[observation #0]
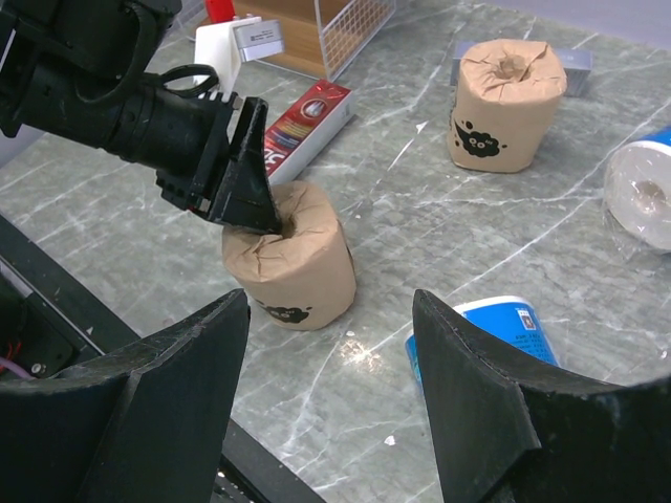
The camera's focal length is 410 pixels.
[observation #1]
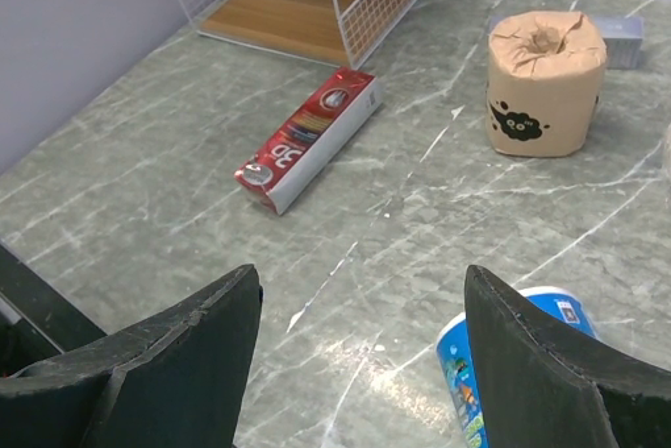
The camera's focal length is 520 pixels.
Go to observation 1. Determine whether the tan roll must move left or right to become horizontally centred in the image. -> Left.
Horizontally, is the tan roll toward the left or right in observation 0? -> Right.
